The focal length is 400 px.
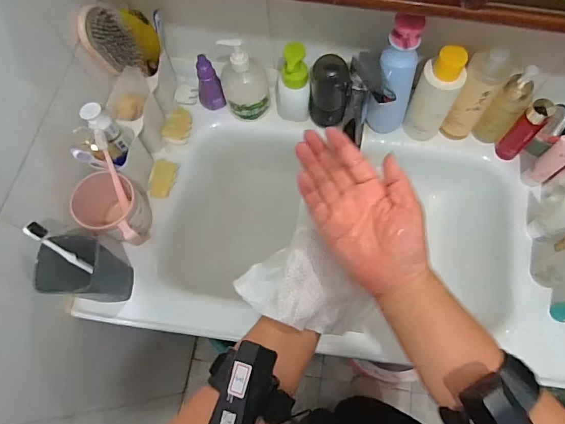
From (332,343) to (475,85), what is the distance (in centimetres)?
46.2

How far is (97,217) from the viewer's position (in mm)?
675

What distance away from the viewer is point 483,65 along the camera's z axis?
1.912 ft

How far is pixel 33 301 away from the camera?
1.942 ft

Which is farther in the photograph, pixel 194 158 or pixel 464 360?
pixel 194 158

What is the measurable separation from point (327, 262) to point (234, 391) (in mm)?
144

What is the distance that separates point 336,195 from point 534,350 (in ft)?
1.62

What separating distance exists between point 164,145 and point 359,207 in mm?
486

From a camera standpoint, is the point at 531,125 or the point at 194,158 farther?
the point at 194,158

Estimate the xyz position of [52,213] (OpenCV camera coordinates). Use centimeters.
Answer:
(-32.5, 0.2, 59.5)

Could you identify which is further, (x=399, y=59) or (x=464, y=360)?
(x=399, y=59)

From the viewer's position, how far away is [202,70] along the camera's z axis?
2.299 feet

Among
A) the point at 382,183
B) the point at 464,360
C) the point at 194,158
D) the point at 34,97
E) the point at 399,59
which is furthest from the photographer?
the point at 194,158

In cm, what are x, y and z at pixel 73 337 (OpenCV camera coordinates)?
(-34.6, 21.0, 69.7)

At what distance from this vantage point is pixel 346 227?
0.36 metres

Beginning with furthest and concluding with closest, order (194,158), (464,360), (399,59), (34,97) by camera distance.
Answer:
(194,158) → (399,59) → (34,97) → (464,360)

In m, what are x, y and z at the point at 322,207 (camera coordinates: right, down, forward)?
(0.038, -0.004, 0.370)

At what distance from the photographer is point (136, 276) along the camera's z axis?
67.8 centimetres

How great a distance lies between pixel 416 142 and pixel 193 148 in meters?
0.42

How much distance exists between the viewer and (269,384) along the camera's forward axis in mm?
332

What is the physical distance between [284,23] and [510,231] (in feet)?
1.75

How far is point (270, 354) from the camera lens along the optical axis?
0.34 m

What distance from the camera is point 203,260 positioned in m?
0.76
